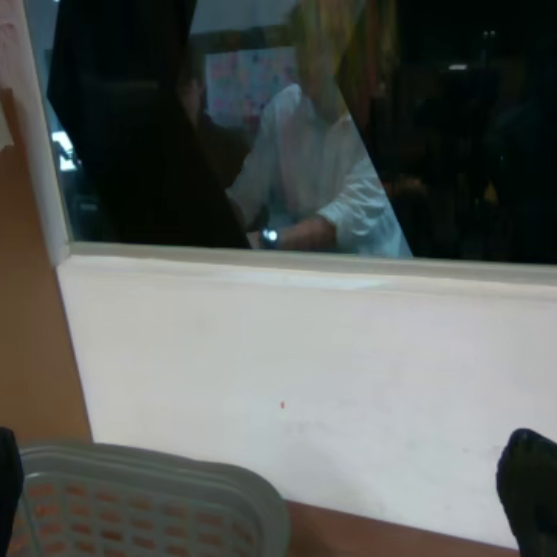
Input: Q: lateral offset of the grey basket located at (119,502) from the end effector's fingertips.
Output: Left by 0.125 m.
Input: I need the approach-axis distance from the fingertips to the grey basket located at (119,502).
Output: Around 0.251 m.
